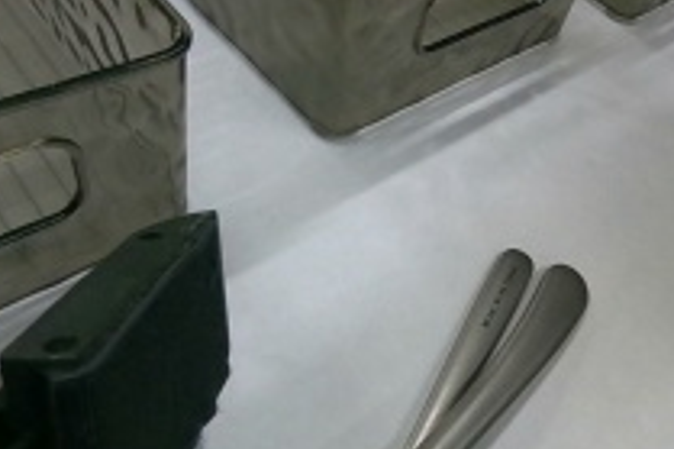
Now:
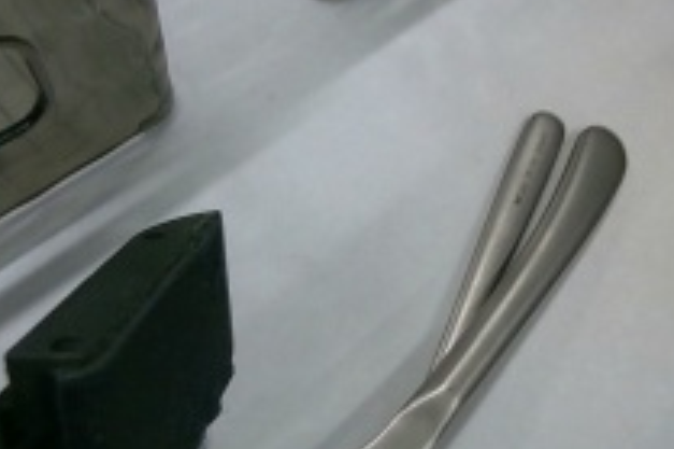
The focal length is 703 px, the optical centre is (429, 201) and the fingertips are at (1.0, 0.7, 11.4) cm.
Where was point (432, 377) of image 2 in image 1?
out of view
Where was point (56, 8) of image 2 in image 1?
[101, 123]
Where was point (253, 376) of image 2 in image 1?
out of view
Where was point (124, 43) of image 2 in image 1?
[151, 158]
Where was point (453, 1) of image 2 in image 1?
[441, 151]
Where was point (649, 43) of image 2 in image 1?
[613, 198]
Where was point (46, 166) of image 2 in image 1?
[68, 259]
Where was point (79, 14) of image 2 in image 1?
[117, 131]
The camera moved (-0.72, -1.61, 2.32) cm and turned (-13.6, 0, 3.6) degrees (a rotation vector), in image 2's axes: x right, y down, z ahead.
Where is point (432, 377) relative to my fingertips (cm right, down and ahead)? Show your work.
Match in image 1: out of view, so can't triangulate
Estimated depth ~ 17.6 cm
Right of the camera = (x - centre x) * depth / focal length = (432 - 429) * 17.6 / 703 = 0.1 cm
Down from the camera = (y - centre y) * depth / focal length = (377 - 201) * 17.6 / 703 = 4.4 cm
From the fingertips = (right, down, depth) - fingertips = (0.1, 4.4, 17.6) - (1.0, 0.7, 11.4) = (-0.9, 3.7, 6.2) cm
Between the fingers? no
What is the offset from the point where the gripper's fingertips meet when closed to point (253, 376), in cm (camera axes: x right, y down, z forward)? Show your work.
Match in image 1: out of view, so can't triangulate
Estimated depth ~ 17.6 cm
Right of the camera = (x - centre x) * depth / focal length = (253 - 429) * 17.6 / 703 = -4.4 cm
Down from the camera = (y - centre y) * depth / focal length = (376 - 201) * 17.6 / 703 = 4.4 cm
From the fingertips = (right, down, depth) - fingertips = (-4.4, 4.4, 17.6) - (1.0, 0.7, 11.4) = (-5.4, 3.7, 6.2) cm
Between the fingers? no
